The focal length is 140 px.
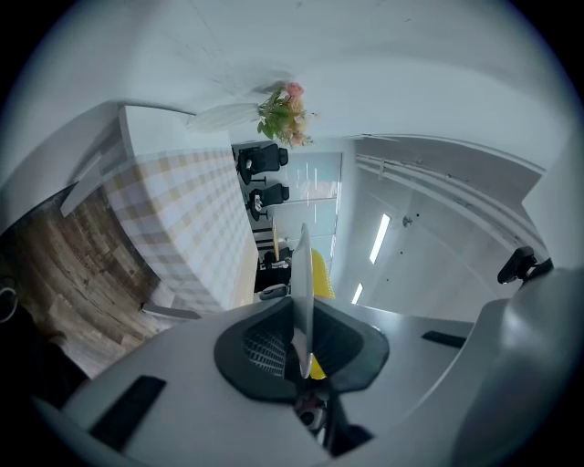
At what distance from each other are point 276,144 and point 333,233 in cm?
272.8

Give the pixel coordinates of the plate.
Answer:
(302, 265)

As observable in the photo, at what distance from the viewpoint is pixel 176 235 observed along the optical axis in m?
0.26

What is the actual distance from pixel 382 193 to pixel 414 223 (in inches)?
40.22

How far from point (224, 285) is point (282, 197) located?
8.723 ft

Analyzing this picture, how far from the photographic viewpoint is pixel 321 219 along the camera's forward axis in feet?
11.65

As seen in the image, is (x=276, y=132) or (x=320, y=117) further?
(x=320, y=117)

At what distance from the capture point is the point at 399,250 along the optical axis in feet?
9.69

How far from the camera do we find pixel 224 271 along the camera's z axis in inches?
18.68

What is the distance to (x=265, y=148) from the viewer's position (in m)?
2.19

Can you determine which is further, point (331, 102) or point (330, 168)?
point (330, 168)

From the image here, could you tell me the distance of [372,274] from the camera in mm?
3939

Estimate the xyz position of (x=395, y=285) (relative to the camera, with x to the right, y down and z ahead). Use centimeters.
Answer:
(276.3, 152.3, 312.1)

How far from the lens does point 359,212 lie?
3.58 m

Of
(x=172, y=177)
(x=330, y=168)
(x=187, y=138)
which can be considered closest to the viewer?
(x=172, y=177)

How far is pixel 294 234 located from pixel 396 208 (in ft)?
8.51

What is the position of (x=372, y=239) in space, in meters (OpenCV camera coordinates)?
(2.236, 0.289, 3.615)

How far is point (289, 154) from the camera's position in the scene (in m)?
2.60
